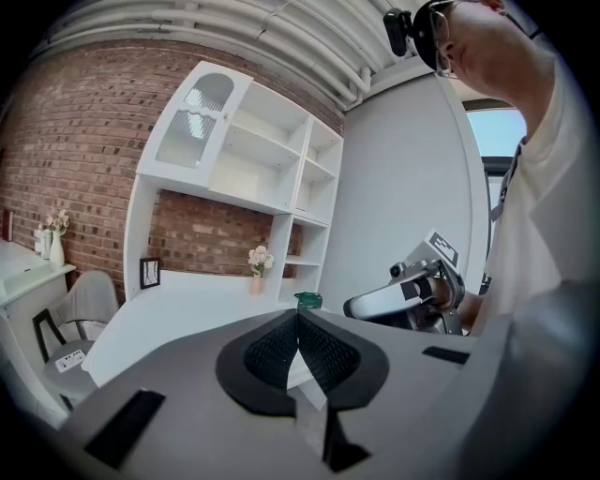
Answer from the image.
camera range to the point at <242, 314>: 570 mm
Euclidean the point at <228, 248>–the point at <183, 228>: 296 mm
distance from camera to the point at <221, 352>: 48 mm
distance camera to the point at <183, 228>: 677 mm
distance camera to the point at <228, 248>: 841 mm
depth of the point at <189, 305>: 514 mm
